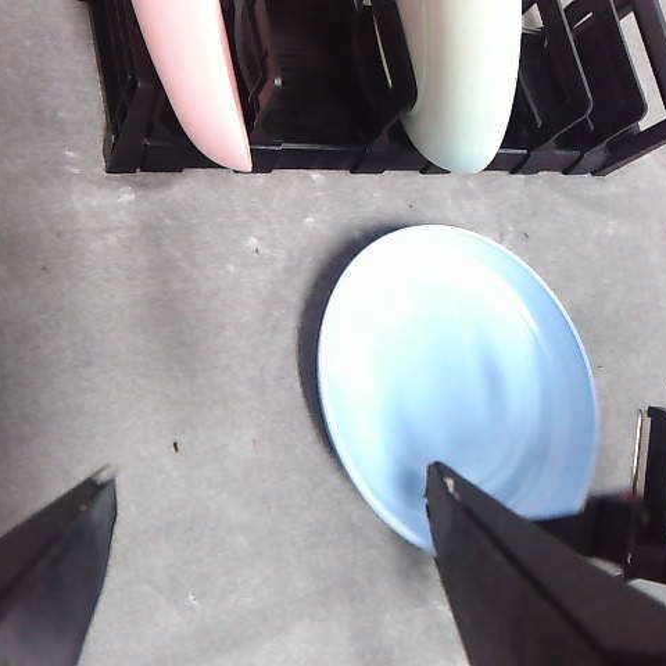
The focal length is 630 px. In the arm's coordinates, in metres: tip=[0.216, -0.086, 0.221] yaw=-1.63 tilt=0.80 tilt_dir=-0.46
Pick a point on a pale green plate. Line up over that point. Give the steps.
Pale green plate: pixel (457, 71)
Where the gripper would land: (117, 536)
Offset right in the picture ~ 0.115 m
Offset up in the picture ~ 0.197 m
Picture right, in the arm's axes = (cos(yaw), sin(yaw)) = (cos(-1.63), sin(-1.63)) = (-0.059, -0.998)
Picture up, in the arm's axes = (-sin(yaw), cos(yaw)) = (0.998, -0.059)
Move = offset right * picture right + offset up * picture up = 0.115 * (-0.059, -0.998) + 0.197 * (0.998, -0.059) = (0.190, -0.126) m
Goal = tip + move = (0.216, -0.086) + (0.190, -0.126) = (0.406, -0.212) m
Distance to move = sqrt(0.190**2 + (-0.126)**2) = 0.228 m
Lined up to begin with (within 0.02 m)? 0.228 >= 0.02, so no
